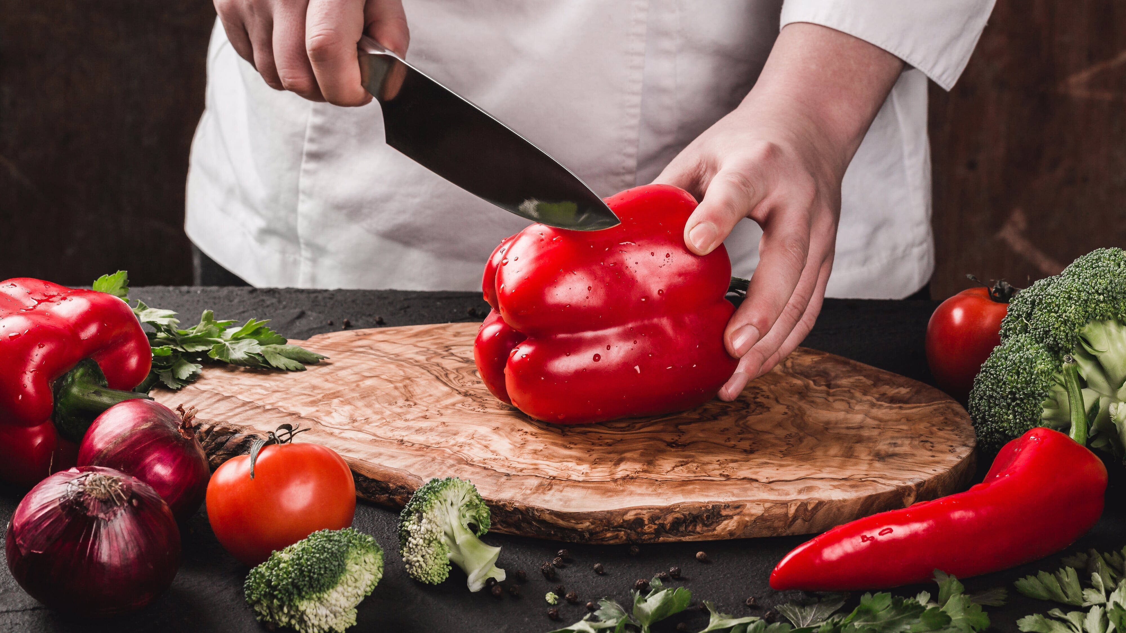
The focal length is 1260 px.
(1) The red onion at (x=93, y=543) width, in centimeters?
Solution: 6.9 centimeters
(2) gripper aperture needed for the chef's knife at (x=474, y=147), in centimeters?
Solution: 4.1 centimeters
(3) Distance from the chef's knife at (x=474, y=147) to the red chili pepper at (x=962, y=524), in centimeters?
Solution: 32.5 centimeters
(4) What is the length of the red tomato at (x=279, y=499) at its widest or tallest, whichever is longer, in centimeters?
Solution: 6.7 centimeters
